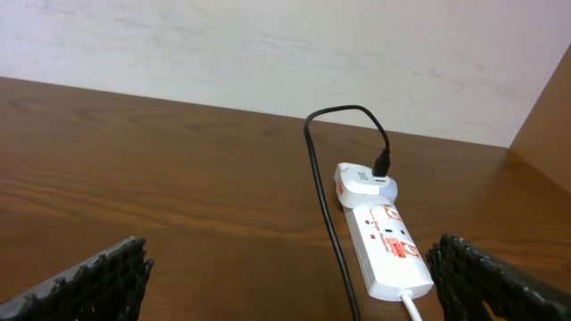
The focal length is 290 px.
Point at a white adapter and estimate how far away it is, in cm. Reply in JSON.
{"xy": [393, 267], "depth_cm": 28.0}
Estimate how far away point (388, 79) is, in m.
0.587
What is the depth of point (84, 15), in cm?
52.6
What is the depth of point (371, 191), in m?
0.340
